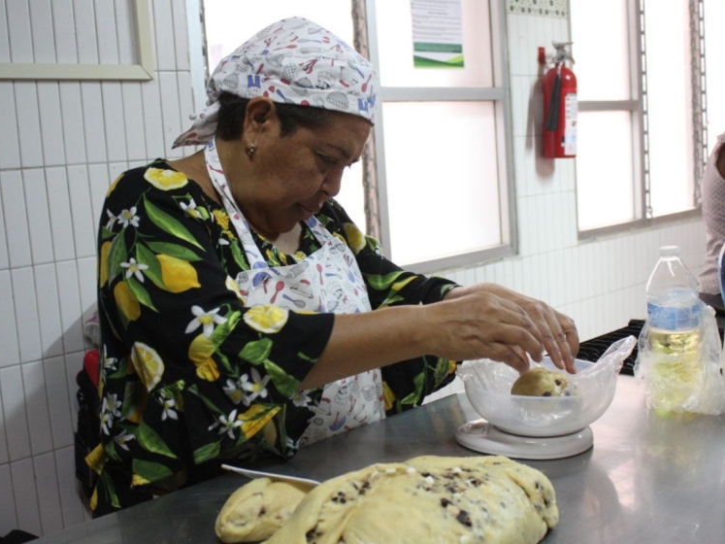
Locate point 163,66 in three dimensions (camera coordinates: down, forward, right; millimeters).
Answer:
(-670, 2450, -649)

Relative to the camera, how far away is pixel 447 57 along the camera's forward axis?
3.43 meters

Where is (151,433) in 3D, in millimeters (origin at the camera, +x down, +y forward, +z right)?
(252, 1172, -329)

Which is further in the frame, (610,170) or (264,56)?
(610,170)

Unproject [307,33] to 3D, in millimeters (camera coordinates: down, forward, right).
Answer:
(-417, 1316, -97)

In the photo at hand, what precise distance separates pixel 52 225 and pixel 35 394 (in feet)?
1.69

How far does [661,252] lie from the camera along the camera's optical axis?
5.26 feet

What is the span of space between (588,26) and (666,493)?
357 centimetres

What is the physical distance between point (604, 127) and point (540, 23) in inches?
34.5

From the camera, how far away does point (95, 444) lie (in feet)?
7.13

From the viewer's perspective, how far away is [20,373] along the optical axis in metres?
2.25

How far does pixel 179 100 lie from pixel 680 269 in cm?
166

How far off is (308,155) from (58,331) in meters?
1.33

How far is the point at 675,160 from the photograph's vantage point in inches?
188

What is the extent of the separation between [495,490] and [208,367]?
44 centimetres

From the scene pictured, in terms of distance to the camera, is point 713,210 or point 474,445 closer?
point 474,445

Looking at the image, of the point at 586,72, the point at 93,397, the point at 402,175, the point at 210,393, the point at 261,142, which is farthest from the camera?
the point at 586,72

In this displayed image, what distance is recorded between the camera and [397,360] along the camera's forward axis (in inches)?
46.6

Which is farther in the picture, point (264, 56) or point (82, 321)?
point (82, 321)

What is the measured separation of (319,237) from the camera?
1562 mm

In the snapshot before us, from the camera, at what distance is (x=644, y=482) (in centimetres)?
109

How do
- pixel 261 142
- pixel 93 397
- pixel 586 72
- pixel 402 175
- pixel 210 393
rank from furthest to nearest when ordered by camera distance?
pixel 586 72 → pixel 402 175 → pixel 93 397 → pixel 261 142 → pixel 210 393

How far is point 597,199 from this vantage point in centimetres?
430
